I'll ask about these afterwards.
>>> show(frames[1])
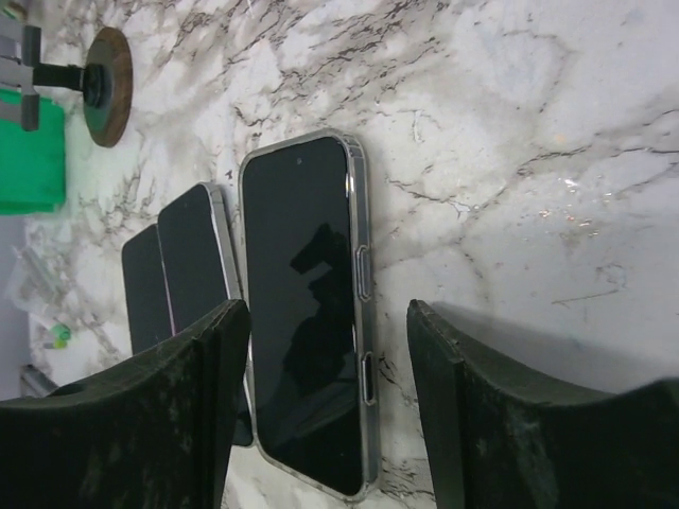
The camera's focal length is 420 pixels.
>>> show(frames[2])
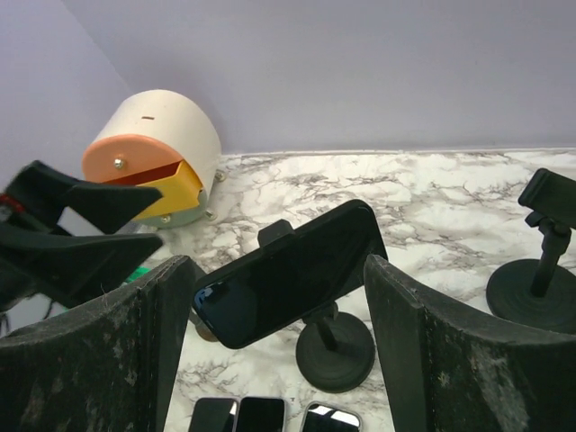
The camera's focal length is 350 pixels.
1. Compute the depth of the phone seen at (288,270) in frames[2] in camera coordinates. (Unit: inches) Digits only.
10.6
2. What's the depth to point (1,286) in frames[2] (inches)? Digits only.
10.5
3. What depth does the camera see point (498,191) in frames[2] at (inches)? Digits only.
22.9
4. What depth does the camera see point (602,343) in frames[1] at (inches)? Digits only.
4.5
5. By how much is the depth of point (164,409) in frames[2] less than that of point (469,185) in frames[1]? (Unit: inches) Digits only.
0.9
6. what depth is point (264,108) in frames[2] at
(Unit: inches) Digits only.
30.7
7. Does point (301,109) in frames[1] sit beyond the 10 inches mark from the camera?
No.
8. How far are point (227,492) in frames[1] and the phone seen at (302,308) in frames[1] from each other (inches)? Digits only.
5.8
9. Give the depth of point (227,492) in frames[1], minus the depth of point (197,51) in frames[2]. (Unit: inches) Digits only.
-18.5
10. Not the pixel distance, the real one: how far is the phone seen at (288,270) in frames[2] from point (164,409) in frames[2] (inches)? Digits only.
6.3
